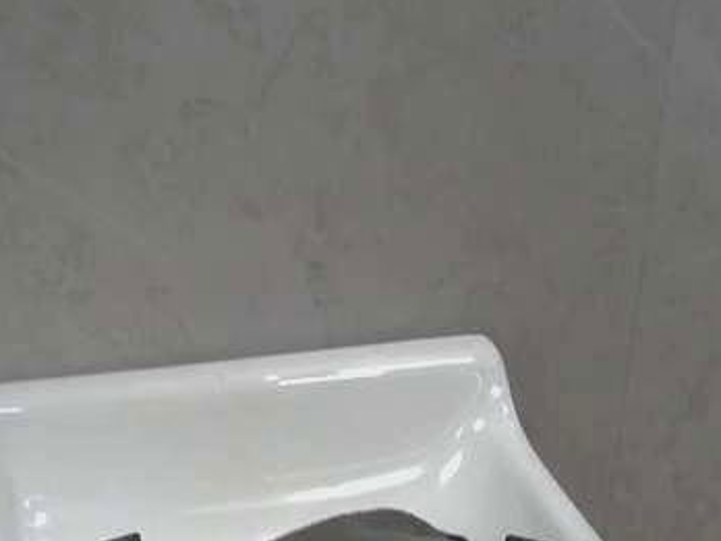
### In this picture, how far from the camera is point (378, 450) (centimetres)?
34.1

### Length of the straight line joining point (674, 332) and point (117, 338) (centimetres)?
27.2

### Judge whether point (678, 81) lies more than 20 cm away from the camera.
Yes.

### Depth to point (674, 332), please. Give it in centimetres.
41.7

